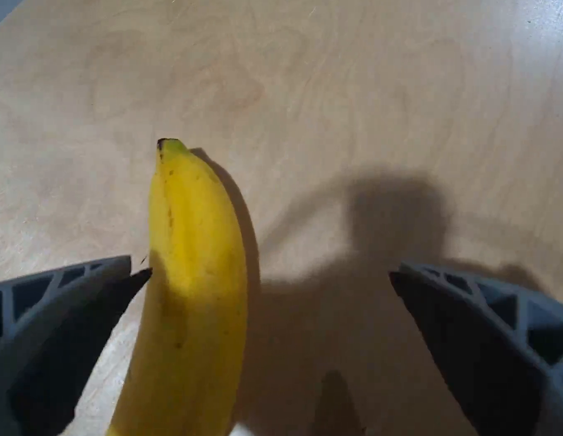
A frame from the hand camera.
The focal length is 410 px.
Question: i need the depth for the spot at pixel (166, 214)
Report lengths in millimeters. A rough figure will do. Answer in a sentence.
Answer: The distance between the lens and the spot at pixel (166, 214) is 140 mm.

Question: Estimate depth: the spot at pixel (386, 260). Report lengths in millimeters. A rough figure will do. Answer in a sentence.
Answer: The distance between the lens and the spot at pixel (386, 260) is 153 mm.

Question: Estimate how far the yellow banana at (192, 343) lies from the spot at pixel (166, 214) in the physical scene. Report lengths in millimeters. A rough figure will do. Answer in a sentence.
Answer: Going straight from the spot at pixel (166, 214) to the yellow banana at (192, 343) covers 44 mm.

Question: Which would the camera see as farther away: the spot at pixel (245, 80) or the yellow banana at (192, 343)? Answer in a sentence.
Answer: Comparing how far the spot at pixel (245, 80) and the yellow banana at (192, 343) are from the camera, the farther is the spot at pixel (245, 80).

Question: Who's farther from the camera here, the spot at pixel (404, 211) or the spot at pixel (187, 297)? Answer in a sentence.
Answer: Between the spot at pixel (187, 297) and the spot at pixel (404, 211), the one that lies farther from the camera is the spot at pixel (404, 211).

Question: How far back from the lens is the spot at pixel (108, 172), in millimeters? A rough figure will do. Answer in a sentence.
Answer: The distance between the camera and the spot at pixel (108, 172) comes out to 189 mm.

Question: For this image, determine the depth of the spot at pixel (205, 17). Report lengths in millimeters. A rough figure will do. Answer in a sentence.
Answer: The estimated depth of the spot at pixel (205, 17) from the camera is 214 mm.

